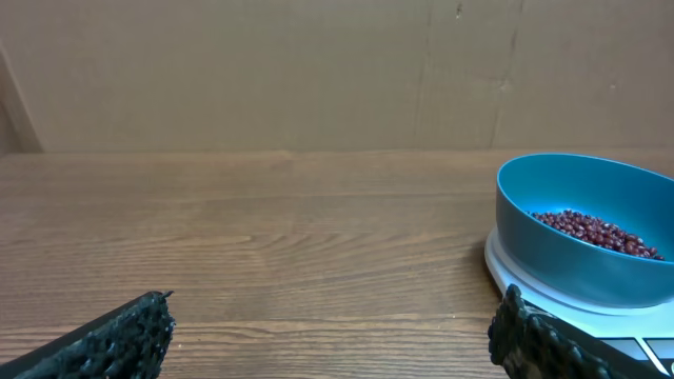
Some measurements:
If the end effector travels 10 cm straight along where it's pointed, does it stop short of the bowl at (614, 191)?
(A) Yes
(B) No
A
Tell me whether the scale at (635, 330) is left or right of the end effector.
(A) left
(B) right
B
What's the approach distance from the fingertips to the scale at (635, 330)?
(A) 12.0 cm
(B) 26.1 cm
A
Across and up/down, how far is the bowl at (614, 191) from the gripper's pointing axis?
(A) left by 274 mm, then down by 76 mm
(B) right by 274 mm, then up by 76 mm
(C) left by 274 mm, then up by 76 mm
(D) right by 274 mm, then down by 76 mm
D
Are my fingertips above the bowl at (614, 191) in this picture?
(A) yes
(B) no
B
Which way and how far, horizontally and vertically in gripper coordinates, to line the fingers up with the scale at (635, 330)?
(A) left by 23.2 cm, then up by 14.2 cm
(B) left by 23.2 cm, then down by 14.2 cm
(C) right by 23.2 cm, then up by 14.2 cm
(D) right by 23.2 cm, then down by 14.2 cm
D
